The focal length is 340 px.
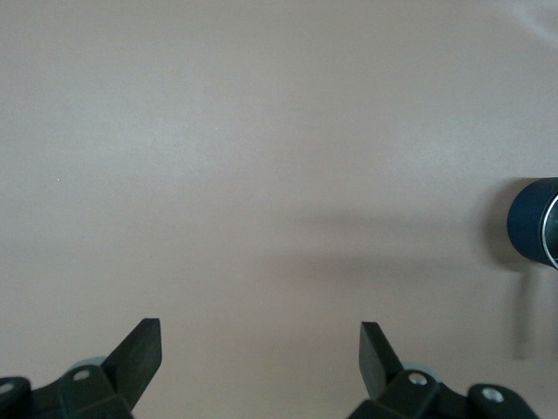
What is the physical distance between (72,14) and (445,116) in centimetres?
66.4

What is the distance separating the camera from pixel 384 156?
1.986 feet

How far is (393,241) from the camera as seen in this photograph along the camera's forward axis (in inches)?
24.48

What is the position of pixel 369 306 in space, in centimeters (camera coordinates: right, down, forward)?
(16.4, 17.5, 63.3)

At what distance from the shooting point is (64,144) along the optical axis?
0.580 m

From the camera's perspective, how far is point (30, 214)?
59.0 cm

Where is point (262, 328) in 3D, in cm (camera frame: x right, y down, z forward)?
(-3.5, 21.5, 62.9)

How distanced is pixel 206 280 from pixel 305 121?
1.102ft

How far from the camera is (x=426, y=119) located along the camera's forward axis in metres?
0.602

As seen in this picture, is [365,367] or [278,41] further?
[278,41]

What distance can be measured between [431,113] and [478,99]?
0.090 metres

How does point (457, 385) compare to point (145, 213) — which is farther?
point (457, 385)

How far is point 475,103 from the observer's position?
1.976 ft

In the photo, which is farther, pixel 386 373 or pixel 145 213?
pixel 145 213

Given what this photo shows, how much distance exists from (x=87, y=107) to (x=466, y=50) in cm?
66.8

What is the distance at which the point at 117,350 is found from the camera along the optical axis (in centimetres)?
12.2

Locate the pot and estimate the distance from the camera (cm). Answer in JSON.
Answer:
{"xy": [532, 229], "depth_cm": 56.2}

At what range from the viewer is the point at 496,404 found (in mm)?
92
